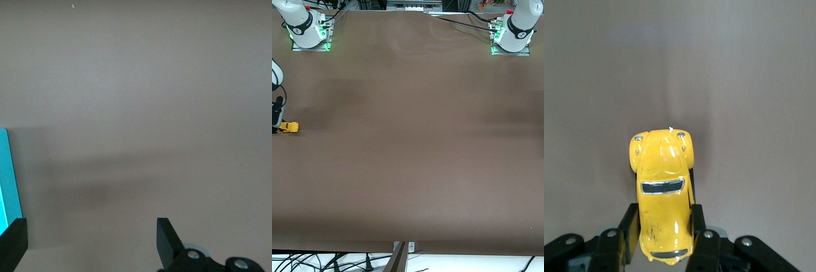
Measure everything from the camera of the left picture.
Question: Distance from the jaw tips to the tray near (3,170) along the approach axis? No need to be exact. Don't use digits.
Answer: Thirty-three centimetres

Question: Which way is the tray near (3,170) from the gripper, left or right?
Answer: Left

